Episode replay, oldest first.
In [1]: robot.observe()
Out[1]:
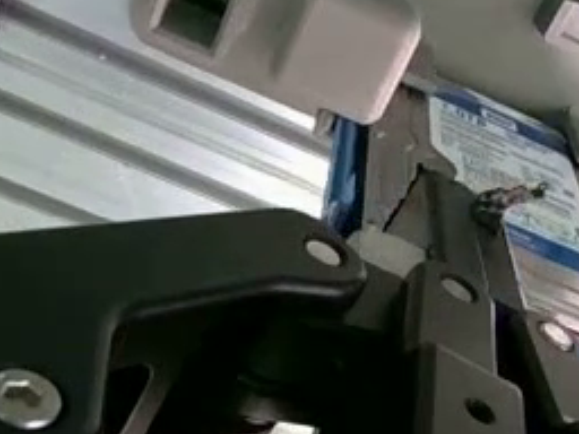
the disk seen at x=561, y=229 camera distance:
0.27 m
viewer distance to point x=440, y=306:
0.11 m
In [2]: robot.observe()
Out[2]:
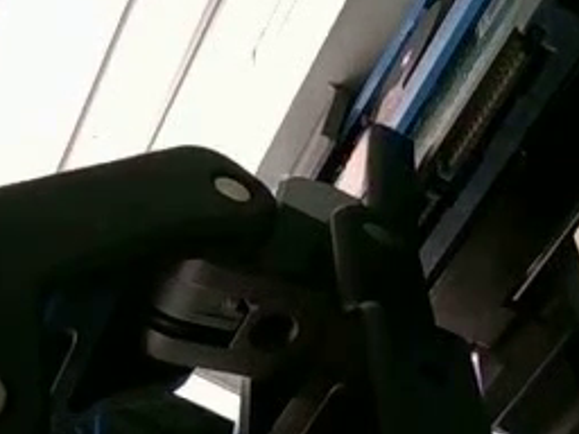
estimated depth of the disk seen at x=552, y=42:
0.11 m
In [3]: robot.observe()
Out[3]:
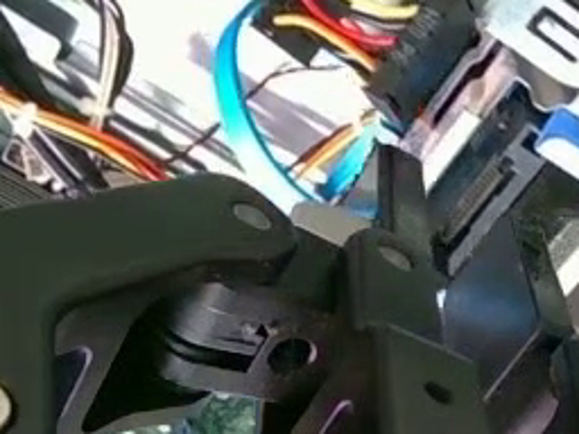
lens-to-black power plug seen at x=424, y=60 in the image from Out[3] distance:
0.15 m
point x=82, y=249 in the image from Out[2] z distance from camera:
0.09 m
